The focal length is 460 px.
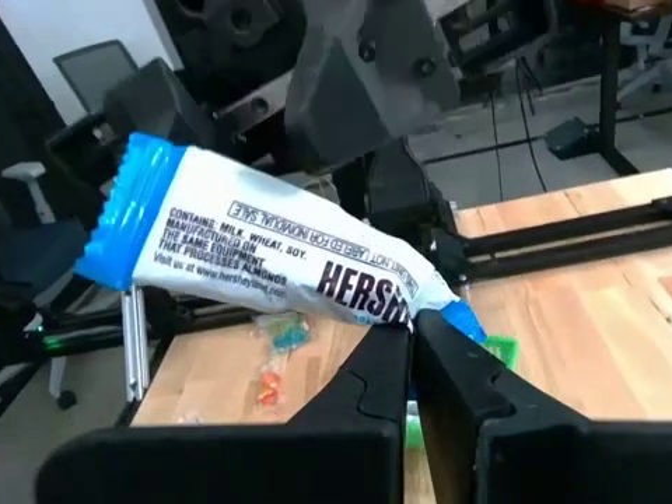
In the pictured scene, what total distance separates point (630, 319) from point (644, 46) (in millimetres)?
3194

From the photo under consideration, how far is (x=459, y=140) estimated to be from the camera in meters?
3.014

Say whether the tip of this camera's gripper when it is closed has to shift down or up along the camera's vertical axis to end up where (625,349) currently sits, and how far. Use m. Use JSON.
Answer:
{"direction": "down", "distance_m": 0.079}

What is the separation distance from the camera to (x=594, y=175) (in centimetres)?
222.9

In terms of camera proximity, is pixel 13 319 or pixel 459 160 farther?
pixel 459 160

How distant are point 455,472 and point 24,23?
3.598 metres

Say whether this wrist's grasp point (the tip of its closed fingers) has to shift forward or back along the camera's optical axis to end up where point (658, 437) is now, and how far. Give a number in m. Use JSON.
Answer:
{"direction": "back", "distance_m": 0.075}

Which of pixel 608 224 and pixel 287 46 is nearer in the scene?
pixel 287 46

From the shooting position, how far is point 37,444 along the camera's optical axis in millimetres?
1772

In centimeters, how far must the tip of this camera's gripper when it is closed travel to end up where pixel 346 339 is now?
46.0

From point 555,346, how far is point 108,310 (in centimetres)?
65.6

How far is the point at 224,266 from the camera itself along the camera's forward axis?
9.5cm

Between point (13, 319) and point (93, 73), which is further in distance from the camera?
point (93, 73)

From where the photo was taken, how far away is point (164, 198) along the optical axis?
96 mm

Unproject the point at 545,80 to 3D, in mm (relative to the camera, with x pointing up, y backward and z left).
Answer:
(1264, -3208, -1541)

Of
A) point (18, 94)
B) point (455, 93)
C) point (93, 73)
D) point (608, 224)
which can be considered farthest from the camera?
point (93, 73)

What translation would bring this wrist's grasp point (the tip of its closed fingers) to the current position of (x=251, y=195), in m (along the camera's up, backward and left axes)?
(0.030, 0.011, 0.037)

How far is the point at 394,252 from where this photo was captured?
0.099 meters

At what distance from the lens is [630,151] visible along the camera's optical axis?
2.342m

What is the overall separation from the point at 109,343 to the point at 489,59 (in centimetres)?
69.0

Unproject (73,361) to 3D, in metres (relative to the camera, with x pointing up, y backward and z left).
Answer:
(-0.496, -2.135, 1.179)

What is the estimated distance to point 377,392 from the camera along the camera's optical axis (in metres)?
0.066

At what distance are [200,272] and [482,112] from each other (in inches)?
141.23

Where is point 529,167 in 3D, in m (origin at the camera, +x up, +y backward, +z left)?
(0.476, -2.464, -1.091)

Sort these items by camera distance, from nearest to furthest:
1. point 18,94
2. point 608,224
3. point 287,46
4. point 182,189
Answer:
point 182,189, point 287,46, point 18,94, point 608,224

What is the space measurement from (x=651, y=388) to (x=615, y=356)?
0.146ft

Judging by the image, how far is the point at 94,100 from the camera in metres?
3.059
